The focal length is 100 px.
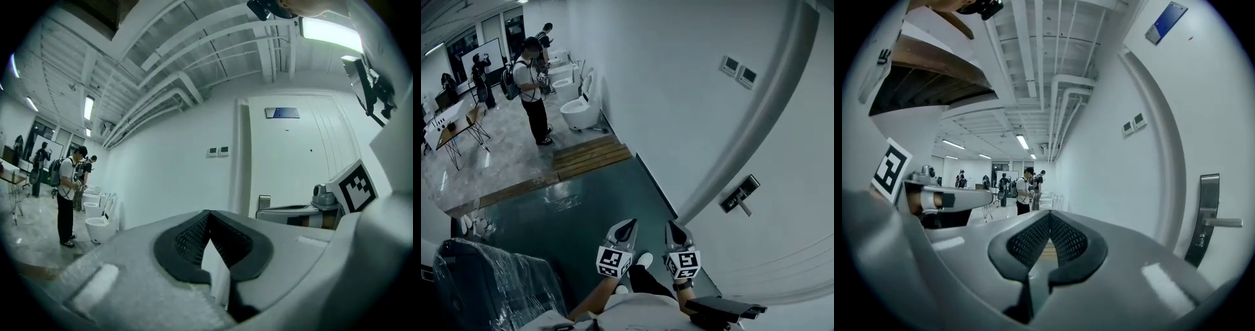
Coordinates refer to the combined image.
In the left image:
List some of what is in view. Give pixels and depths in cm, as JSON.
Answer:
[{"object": "blue sign", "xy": [282, 113], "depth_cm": 61.4}]

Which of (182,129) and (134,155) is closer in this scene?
(182,129)

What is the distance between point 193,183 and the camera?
2.894 feet

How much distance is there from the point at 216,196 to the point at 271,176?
42.2 cm

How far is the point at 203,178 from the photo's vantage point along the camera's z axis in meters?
0.85

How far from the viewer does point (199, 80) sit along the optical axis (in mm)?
1094

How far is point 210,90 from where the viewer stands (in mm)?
1169

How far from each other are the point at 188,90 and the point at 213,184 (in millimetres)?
1184

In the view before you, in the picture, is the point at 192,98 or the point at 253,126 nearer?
the point at 253,126

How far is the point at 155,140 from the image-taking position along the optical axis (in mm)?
1429

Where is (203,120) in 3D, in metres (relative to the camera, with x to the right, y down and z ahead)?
(-0.041, -0.494, 1.054)

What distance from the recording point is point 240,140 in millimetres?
766

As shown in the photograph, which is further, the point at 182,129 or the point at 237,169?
the point at 182,129

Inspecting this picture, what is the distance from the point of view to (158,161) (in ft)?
4.04

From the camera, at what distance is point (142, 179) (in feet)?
4.29

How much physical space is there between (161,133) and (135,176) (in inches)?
33.60

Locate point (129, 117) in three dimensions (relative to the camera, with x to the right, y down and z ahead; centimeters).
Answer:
(-157.6, -93.8, 157.3)

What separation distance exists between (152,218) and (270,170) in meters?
1.34
